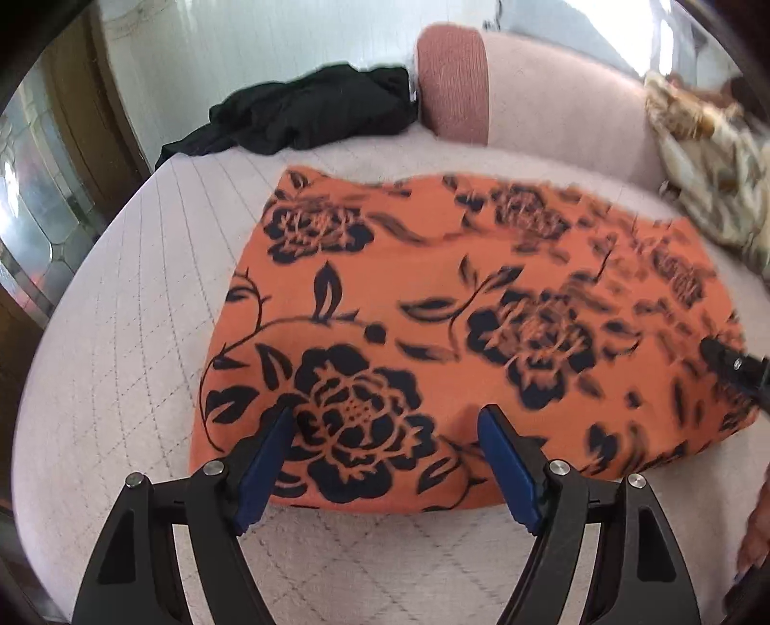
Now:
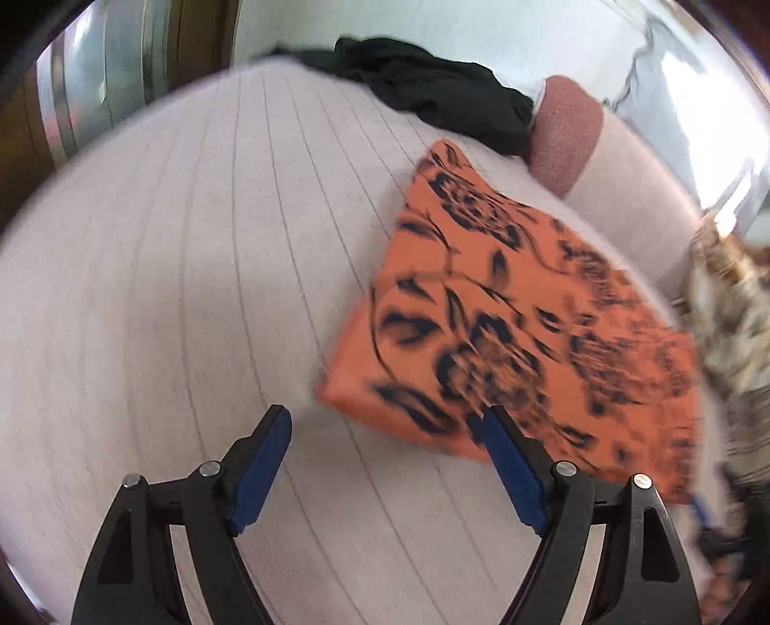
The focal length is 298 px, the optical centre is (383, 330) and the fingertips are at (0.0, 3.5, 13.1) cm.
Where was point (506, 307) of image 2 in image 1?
[348, 327]
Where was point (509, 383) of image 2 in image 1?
[362, 418]
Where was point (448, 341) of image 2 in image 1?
[266, 399]
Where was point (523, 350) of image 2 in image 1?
[379, 369]
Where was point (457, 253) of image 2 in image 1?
[269, 299]
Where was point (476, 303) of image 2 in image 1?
[299, 342]
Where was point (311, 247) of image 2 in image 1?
[194, 340]
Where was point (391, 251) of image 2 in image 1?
[215, 332]
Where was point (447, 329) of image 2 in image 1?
[263, 387]
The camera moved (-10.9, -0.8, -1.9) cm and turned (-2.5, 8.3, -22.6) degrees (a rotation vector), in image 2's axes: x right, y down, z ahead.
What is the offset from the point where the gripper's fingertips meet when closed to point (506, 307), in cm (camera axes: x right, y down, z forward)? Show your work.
Same point in image 1: (348, 327)
Lens distortion: small
Without the rotation = (348, 327) rotated by (2.5, -8.3, 22.6) degrees = (311, 292)
Disparity in x = 311 − 506 = -195 px
Pixels from centre = 311 − 383 = -72 px
Depth = (focal length × move right − pixels from centre × move ahead) ÷ disparity = (298 × (-10.9) − (-72) × (-1.9)) ÷ (-195) = (-3248.2 − 136.8) ÷ (-195) = -3385 ÷ (-195) = 17.4 cm
Right of the camera ≈ 7.6 cm
Down from the camera ≈ -1.4 cm
Offset = (right, down, depth) − fingertips = (7.6, -1.4, 17.4) − (0.0, 3.5, 13.1) = (7.6, -4.9, 4.3) cm
If I closed now, would that point be between the fingertips? no
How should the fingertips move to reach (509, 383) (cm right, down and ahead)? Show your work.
Same point in image 1: (362, 418)
Lens distortion: small
Without the rotation = (362, 418) rotated by (2.5, -8.3, 22.6) degrees = (289, 383)
Disparity in x = 289 − 509 = -220 px
Pixels from centre = 289 − 383 = -94 px
Depth = (focal length × move right − pixels from centre × move ahead) ÷ disparity = (298 × (-10.9) − (-94) × (-1.9)) ÷ (-220) = (-3248.2 − 178.6) ÷ (-220) = -3426.8 ÷ (-220) = 15.6 cm
Right of the camera ≈ 7.1 cm
Down from the camera ≈ 3.0 cm
Offset = (right, down, depth) − fingertips = (7.1, 3.0, 15.6) − (0.0, 3.5, 13.1) = (7.1, -0.5, 2.5) cm
If I closed now, would that point be between the fingertips? no
